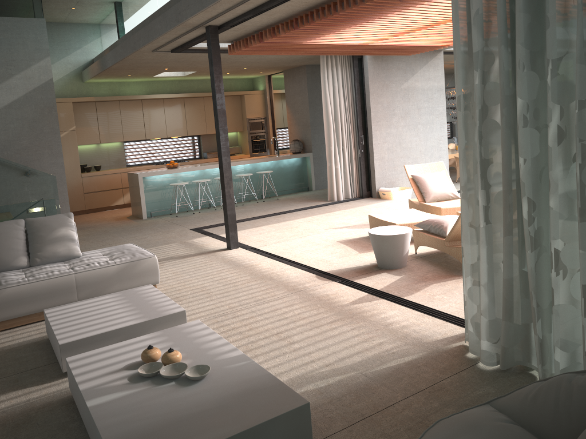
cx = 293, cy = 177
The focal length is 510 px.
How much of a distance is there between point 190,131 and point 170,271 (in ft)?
23.6

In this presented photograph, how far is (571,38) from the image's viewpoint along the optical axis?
103 inches

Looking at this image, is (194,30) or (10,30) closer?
(194,30)

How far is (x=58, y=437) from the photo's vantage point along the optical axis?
2777mm

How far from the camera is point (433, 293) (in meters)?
4.57

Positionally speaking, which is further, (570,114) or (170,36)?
(170,36)

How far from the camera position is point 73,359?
318 cm

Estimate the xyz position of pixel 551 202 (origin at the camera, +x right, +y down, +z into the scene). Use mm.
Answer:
(1390, 134, 2715)

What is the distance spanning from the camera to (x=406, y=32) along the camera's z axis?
7248 mm

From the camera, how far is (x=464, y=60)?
3093 mm

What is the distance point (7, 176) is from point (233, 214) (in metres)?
3.51

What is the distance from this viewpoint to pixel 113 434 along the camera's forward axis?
234 cm

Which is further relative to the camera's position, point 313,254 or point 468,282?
point 313,254

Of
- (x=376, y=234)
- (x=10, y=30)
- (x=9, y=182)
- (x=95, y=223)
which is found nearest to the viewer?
(x=376, y=234)

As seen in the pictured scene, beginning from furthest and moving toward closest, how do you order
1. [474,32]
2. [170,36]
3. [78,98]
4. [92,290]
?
[78,98], [170,36], [92,290], [474,32]

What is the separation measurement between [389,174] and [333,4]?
17.6ft

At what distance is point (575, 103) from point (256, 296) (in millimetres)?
3273

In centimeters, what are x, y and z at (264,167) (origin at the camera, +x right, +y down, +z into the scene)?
(-64, -22, 1147)

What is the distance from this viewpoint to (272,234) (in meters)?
7.62

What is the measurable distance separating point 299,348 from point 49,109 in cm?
725

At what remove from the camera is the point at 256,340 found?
3821 mm

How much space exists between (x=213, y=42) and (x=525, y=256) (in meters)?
4.79

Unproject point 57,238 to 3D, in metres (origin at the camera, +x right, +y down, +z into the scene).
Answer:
(-2.43, 0.64, 5.21)
